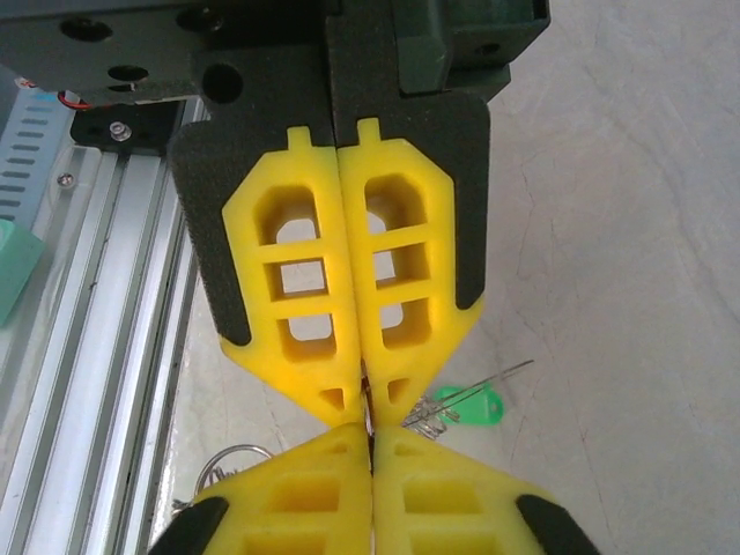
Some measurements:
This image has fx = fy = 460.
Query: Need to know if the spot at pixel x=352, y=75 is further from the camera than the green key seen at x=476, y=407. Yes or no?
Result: No.
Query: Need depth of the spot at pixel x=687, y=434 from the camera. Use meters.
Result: Roughly 0.292 m from the viewpoint.
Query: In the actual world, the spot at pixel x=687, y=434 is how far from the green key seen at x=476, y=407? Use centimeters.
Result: Somewhere around 14.0 cm.
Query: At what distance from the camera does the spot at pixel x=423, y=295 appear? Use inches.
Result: Close to 3.4 in.
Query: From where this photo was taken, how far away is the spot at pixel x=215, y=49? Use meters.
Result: About 0.075 m.
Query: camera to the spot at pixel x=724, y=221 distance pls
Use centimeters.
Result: Roughly 35.0 cm.
